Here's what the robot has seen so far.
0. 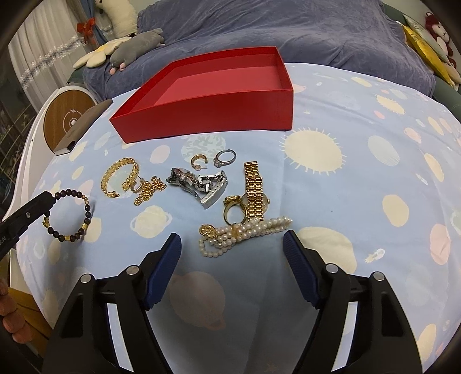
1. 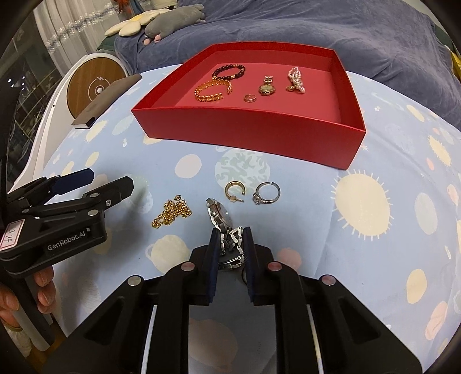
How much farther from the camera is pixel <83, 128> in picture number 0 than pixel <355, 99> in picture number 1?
212mm
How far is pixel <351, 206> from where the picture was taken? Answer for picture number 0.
121mm
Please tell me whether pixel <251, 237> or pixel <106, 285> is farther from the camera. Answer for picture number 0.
pixel <251, 237>
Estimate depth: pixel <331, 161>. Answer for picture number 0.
149mm
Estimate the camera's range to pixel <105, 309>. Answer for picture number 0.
54mm
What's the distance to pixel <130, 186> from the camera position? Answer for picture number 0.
180mm
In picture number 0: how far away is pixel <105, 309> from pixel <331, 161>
202mm
